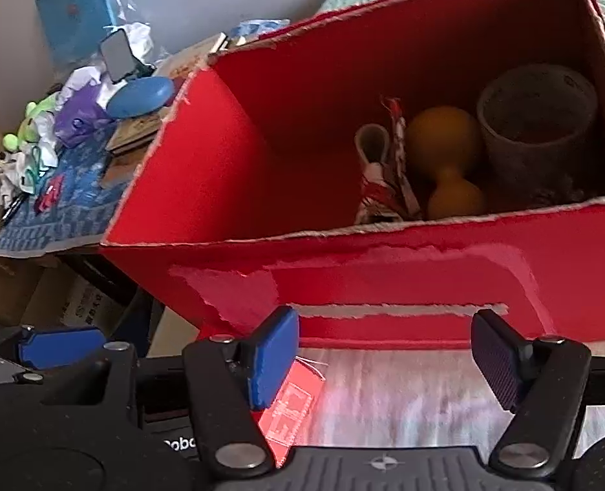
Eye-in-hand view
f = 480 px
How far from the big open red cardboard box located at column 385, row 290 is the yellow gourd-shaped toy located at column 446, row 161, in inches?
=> 5.1in
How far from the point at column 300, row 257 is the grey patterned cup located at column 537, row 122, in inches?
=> 9.0in
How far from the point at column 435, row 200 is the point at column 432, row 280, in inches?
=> 4.3in
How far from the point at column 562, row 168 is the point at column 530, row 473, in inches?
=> 10.1in
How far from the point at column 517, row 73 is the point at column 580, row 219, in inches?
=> 7.5in
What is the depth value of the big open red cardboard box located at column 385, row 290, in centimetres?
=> 22.6cm
